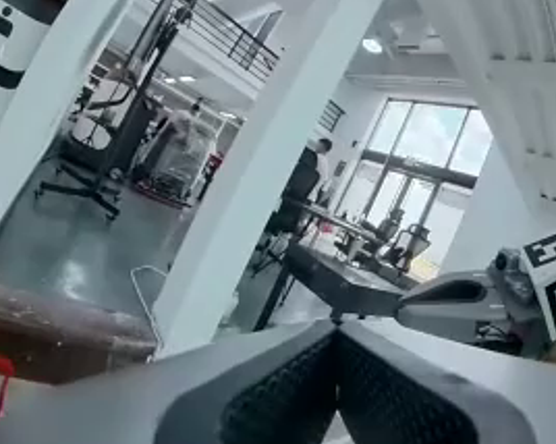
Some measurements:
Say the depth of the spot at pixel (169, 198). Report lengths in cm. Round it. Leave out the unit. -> 383
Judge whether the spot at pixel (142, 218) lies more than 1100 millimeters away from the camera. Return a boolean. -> True
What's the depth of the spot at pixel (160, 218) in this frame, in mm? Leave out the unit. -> 2971
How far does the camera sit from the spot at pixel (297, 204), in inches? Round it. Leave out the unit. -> 113
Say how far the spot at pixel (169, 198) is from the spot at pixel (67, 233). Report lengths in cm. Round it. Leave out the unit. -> 213
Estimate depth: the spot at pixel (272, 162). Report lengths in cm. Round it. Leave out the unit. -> 128
